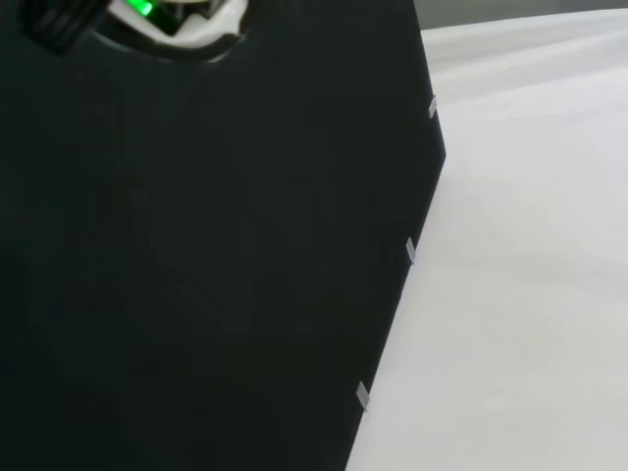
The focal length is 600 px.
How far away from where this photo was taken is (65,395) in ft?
1.237

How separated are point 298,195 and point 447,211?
458mm

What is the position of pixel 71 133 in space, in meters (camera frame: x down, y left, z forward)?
(-0.064, 0.153, 0.377)

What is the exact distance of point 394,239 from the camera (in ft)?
2.934

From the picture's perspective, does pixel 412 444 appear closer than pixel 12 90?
No

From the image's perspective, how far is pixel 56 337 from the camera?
370 millimetres

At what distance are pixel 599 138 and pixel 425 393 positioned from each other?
22.29 inches

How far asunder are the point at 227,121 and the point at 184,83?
2.31 inches

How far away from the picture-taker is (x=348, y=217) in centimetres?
74.8

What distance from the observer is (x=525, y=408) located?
0.733m

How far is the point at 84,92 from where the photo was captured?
386 millimetres

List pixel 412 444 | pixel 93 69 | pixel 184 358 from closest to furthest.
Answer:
pixel 93 69, pixel 184 358, pixel 412 444

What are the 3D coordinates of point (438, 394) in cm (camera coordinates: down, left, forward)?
(20.6, -15.7, 78.2)

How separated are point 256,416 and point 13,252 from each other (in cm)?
30.1

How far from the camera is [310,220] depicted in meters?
0.660

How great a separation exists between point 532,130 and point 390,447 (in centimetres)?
65.8

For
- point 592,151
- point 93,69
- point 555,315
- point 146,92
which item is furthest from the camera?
point 592,151

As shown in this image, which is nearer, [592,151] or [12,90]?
[12,90]

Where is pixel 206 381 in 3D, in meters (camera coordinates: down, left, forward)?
(0.121, 0.092, 0.501)

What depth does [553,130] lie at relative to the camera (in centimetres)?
108.9

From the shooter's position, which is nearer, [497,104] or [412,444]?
[412,444]

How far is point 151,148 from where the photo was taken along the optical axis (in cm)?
43.9

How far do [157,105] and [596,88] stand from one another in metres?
0.967
